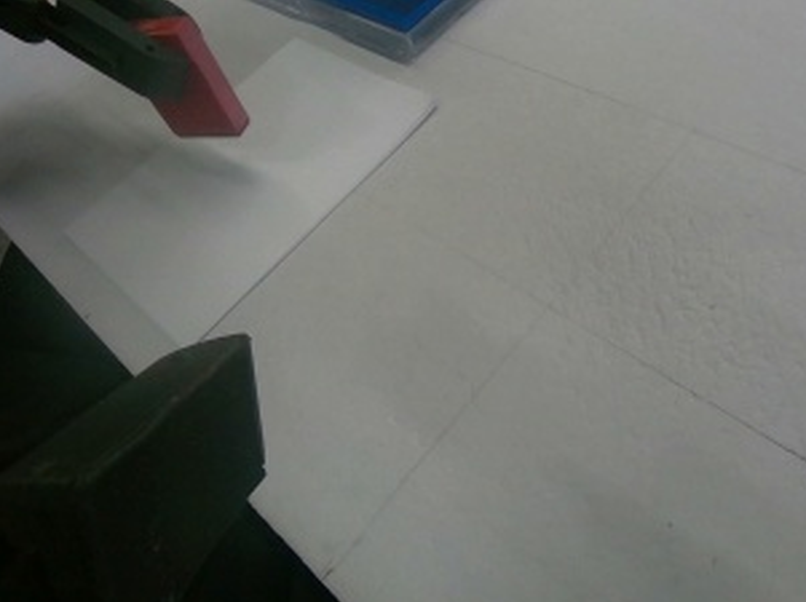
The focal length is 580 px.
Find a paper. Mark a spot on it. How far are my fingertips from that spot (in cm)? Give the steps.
Where the fingertips would meet: at (537, 351), depth ≈ 11.2 cm
Paper: at (191, 231), depth ≈ 24.5 cm
Ahead = object depth - fingertip depth = 24.5 - 11.2 = 13.3 cm
Right of the fingertips ≈ -13.6 cm
Down from the fingertips ≈ -4.3 cm
Total distance = √(ahead² + right² + down²) = √(13.3² + (-13.6)² + (-4.3)²) = 19.5 cm
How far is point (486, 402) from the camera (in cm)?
18.3
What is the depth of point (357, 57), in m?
0.283
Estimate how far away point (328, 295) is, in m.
0.215
